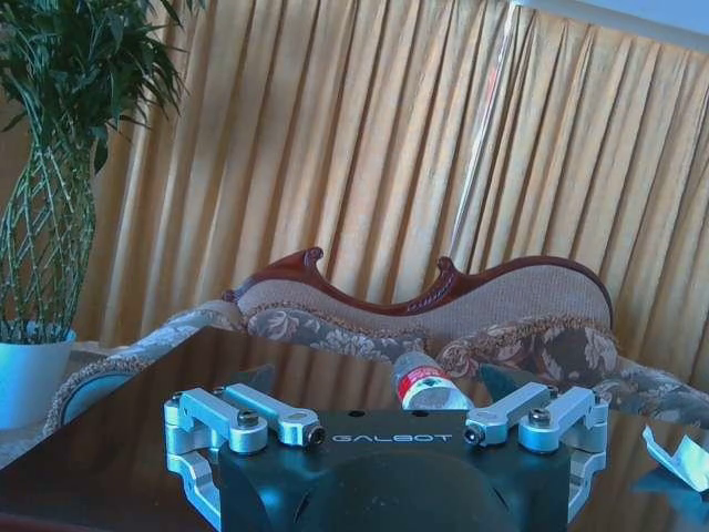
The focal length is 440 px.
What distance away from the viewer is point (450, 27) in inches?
90.67

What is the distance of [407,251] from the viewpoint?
2421 millimetres

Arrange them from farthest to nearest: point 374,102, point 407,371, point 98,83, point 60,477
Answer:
1. point 374,102
2. point 98,83
3. point 407,371
4. point 60,477

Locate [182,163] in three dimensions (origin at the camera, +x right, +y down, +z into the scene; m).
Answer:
(-0.925, -0.573, 2.313)

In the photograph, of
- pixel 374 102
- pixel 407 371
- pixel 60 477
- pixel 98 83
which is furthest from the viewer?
pixel 374 102

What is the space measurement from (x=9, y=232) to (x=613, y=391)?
2153 millimetres

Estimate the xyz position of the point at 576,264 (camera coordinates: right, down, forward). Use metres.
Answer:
(0.974, -0.031, 1.923)

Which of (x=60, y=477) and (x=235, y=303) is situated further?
(x=235, y=303)

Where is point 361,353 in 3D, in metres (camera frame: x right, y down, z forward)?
(0.020, 0.302, 1.615)

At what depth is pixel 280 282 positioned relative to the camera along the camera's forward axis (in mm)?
1827

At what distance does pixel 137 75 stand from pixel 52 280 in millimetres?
869

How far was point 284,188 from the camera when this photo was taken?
2375 mm

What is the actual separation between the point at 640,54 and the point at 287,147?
201.0 centimetres

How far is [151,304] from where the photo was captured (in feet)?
7.777

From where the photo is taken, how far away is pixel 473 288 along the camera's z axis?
191.5 cm

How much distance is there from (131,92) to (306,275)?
3.269ft

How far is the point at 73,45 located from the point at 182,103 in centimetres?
77.4

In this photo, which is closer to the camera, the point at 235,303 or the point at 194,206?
the point at 235,303

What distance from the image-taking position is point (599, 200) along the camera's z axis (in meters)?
2.463

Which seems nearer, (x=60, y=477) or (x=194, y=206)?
(x=60, y=477)

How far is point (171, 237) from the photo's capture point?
7.711 feet

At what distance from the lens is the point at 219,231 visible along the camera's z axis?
2.383 meters

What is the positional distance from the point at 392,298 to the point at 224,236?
990 mm
